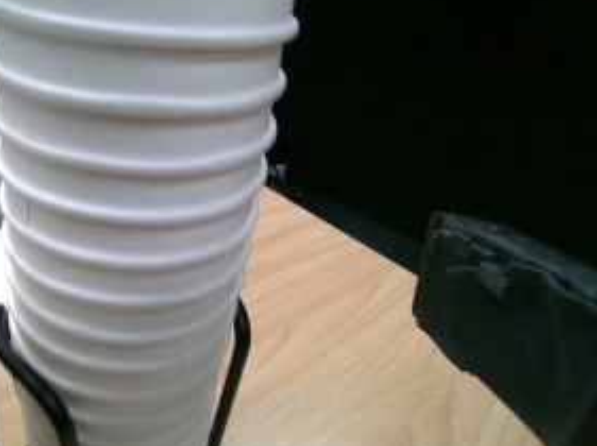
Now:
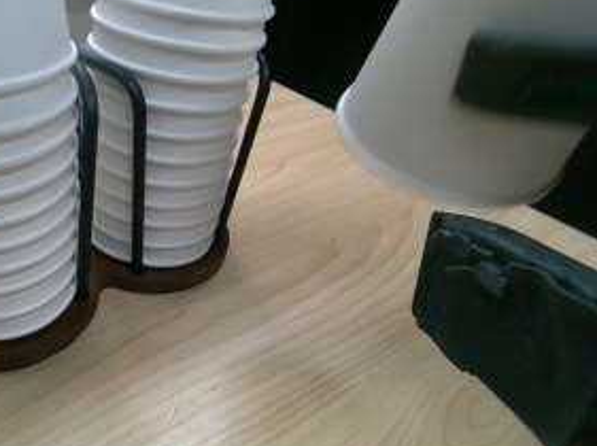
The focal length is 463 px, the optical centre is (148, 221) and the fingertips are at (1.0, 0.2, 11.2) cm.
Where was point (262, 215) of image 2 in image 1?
[263, 423]
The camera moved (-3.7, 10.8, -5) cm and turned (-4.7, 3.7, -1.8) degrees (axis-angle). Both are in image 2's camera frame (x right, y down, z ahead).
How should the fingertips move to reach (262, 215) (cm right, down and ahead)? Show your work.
Match in image 1: (263, 423)
Lens distortion: small
With the camera's turn undone = (263, 423) rotated by (4.7, -3.7, 1.8) degrees = (223, 380)
Shift in y = 380 - 215 = 165 px
Pixels from centre = 380 - 221 = 159 px
Depth = (focal length * move down - pixels from centre * move ahead) / shift = (463 * 10.8 - 159 * (-5)) / 165 = (5000.4 - (-795)) / 165 = 5795.4 / 165 = 35.1 cm
Right of the camera = (x - centre x) * depth / focal length = (262 - 148) * 35.1 / 463 = 8.6 cm
Down from the camera = (y - centre y) * depth / focal length = (215 - 221) * 35.1 / 463 = -0.5 cm
From the fingertips = (right, down, depth) - fingertips = (8.6, -0.5, 35.1) - (1.0, 0.2, 11.2) = (7.6, -0.7, 23.9) cm
Is that point where the fingertips would close? no
